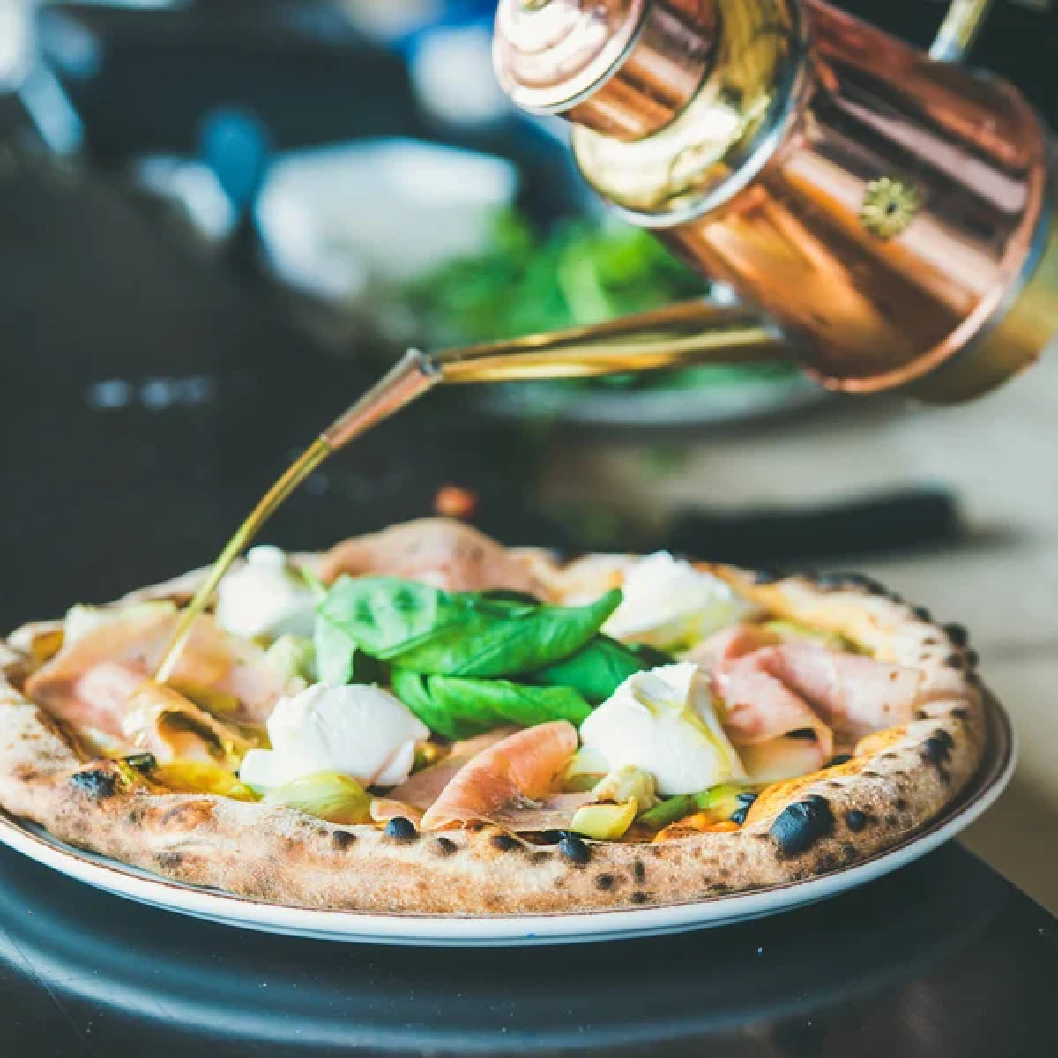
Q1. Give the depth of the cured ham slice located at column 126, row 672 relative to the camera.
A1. It's roughly 73.4 centimeters from the lens.

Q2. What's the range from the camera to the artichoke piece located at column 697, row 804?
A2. 67.1 centimeters from the camera.

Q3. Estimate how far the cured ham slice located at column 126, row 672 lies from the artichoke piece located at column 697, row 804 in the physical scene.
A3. It's about 18.9 centimeters.

